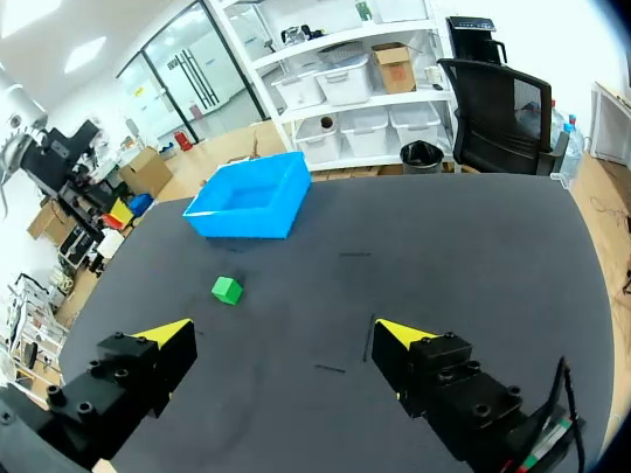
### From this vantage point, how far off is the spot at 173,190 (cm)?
257.5

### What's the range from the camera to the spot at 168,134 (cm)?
372.4

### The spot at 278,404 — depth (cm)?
23.1

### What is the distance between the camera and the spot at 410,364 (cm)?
7.4

